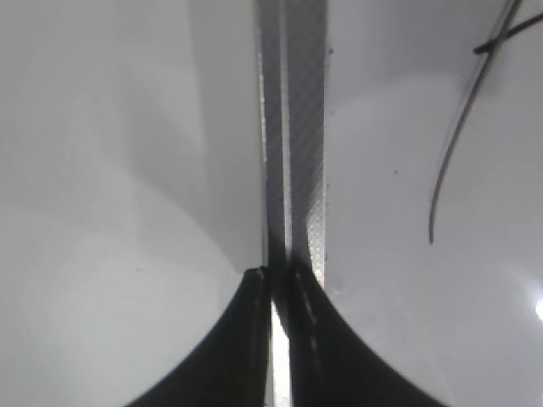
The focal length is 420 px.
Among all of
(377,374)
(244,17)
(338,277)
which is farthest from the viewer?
(338,277)

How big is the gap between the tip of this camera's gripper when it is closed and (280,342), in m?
0.01

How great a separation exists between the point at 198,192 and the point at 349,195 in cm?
4.5

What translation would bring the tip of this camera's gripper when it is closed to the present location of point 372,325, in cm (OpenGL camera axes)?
(2.9, -0.8, -1.3)

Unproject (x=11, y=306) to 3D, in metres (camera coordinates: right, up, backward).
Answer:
(-0.084, -0.038, -0.137)

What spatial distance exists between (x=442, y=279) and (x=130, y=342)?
10.5 cm

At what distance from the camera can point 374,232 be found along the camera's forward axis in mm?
119

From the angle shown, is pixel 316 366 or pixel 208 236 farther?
pixel 208 236

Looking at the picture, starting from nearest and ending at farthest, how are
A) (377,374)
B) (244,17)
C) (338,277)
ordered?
(377,374), (244,17), (338,277)

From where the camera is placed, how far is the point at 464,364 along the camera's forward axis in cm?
14.6

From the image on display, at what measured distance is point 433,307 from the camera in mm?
134

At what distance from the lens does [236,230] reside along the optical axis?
131mm

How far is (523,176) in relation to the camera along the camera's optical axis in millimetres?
123

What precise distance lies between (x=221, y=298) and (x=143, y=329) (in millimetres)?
29

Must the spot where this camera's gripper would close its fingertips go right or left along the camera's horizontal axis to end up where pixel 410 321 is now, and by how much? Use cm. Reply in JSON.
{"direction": "right", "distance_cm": 4.1}

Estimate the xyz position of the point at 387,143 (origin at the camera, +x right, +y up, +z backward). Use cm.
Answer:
(3.0, 1.2, -10.9)

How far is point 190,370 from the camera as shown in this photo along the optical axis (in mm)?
70

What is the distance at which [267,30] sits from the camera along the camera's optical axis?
0.09 metres

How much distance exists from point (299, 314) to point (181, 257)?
0.06 m

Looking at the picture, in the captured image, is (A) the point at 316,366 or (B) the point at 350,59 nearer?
(A) the point at 316,366

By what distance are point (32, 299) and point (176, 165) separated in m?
0.07

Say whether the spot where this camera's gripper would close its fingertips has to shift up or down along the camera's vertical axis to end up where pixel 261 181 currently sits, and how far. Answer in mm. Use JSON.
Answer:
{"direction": "up", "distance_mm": 38}

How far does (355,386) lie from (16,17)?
116 millimetres

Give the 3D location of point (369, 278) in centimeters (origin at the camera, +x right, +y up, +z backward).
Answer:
(2.9, -2.7, -12.5)

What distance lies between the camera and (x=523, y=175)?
4.82 inches

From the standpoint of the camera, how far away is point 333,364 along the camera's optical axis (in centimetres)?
7.3

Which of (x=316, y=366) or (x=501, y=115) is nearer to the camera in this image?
(x=316, y=366)
